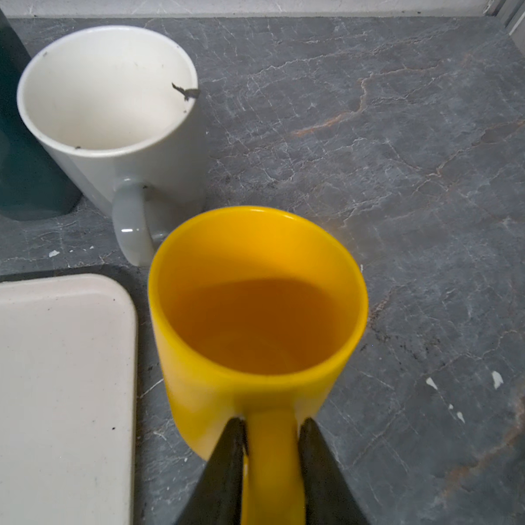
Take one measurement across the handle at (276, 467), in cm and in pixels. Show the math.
Actual size ≈ 1.3 cm
Edge pixels: (247, 467), (300, 467)
Size in the image = 300 − 247 = 53 px
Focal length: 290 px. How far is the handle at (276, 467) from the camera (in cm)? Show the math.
Distance from the camera = focal length × actual size / size in the image = 290 × 1.3 / 53 = 7.1 cm
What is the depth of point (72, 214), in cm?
22.7
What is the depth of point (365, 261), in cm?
23.2
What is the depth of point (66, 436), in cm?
17.0
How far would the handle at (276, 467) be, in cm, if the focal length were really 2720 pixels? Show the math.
Distance from the camera = focal length × actual size / size in the image = 2720 × 1.3 / 53 = 66.7 cm
